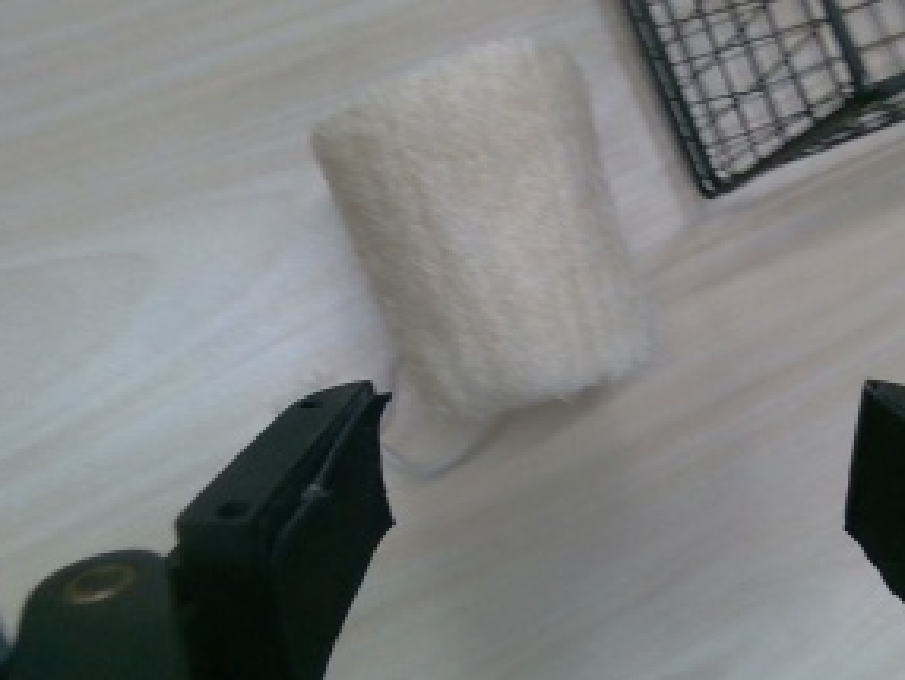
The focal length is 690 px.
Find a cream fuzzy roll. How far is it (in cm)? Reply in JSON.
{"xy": [460, 150], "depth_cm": 13.9}
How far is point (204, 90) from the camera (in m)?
0.188
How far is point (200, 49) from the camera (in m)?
0.188
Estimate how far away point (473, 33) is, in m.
0.203
